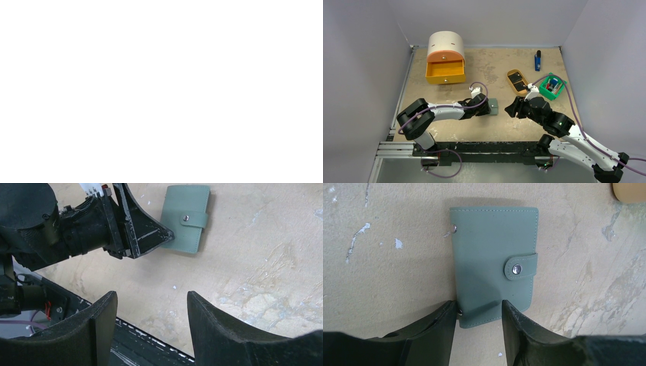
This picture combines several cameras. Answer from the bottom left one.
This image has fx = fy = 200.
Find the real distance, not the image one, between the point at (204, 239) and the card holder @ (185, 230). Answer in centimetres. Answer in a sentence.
The distance from the point at (204, 239) to the card holder @ (185, 230) is 3.4 cm.

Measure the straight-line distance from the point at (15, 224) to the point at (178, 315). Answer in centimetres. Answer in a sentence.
The actual distance between the point at (15, 224) and the point at (178, 315) is close to 25.9 cm.

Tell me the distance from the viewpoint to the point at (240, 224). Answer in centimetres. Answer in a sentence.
Seen from the camera, the point at (240, 224) lies at a depth of 30.1 cm.

